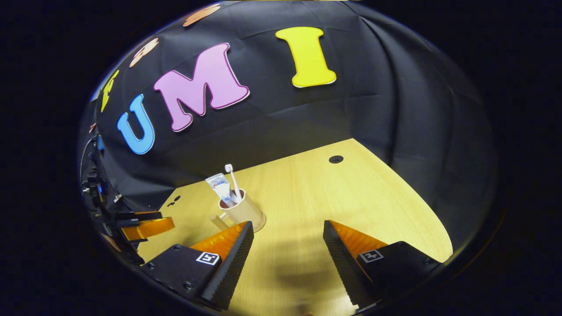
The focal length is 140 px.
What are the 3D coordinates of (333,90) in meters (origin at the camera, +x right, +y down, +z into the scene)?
(0.201, -0.321, 0.458)

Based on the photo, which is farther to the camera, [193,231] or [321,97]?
[321,97]

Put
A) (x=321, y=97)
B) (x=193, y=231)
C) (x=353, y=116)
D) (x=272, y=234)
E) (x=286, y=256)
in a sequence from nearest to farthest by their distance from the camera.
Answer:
(x=286, y=256) < (x=272, y=234) < (x=193, y=231) < (x=321, y=97) < (x=353, y=116)

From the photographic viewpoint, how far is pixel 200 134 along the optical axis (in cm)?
50.9

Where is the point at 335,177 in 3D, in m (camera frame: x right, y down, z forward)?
(0.166, 0.054, 0.409)

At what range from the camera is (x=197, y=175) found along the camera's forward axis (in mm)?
670

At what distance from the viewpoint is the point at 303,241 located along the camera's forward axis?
0.839 feet

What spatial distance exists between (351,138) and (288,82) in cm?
40.5

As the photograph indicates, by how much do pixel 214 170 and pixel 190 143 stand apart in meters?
0.207

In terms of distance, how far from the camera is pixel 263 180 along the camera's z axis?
0.525 meters

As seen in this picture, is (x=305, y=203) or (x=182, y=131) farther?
(x=182, y=131)

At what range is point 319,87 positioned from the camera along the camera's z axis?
44.9cm

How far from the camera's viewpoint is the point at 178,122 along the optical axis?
1.453 ft

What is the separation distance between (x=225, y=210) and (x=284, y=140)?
0.402m

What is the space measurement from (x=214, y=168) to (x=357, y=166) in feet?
2.056

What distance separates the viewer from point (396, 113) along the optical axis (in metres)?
0.444

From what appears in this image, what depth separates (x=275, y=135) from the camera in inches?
22.48

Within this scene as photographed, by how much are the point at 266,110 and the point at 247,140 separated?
162 mm

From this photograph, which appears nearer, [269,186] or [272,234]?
[272,234]

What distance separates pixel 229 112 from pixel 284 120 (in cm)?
21.4

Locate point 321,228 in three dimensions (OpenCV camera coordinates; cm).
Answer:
(8.8, 16.5, 27.2)

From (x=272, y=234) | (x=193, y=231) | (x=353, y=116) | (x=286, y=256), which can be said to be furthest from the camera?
(x=353, y=116)

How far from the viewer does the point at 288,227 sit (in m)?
0.305
